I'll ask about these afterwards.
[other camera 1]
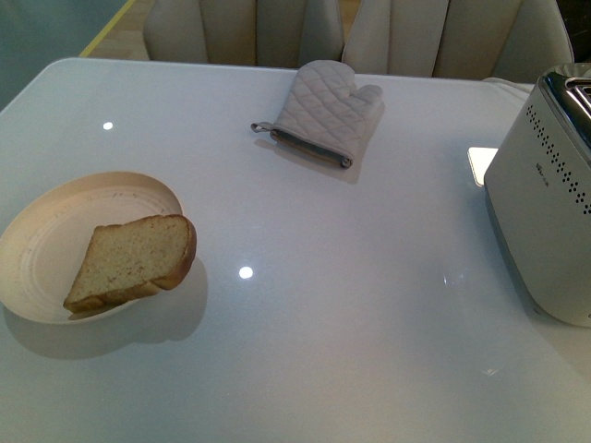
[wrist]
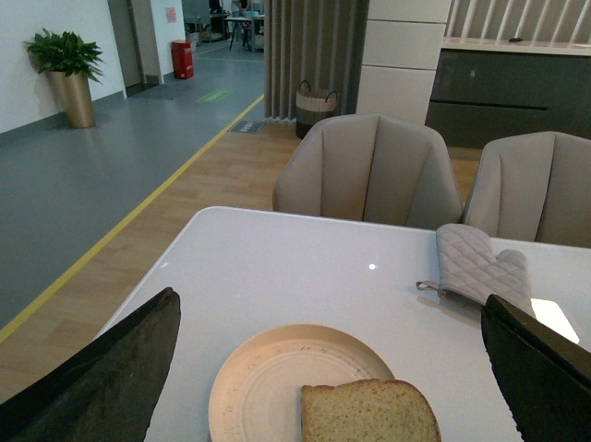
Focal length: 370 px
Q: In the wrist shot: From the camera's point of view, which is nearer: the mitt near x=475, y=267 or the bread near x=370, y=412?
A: the bread
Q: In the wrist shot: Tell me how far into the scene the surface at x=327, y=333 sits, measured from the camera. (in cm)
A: 50.0 cm
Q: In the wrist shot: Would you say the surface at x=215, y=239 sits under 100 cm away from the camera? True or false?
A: true
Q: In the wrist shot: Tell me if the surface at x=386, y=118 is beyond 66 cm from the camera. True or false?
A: true
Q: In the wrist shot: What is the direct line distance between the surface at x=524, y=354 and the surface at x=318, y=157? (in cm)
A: 85.7 cm
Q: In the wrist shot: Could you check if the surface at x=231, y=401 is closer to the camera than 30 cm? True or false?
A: false
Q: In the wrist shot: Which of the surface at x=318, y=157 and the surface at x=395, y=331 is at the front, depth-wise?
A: the surface at x=395, y=331
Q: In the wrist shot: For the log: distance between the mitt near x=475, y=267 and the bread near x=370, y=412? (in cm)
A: 37.3 cm
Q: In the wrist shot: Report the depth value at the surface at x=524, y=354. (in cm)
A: 8.2 cm
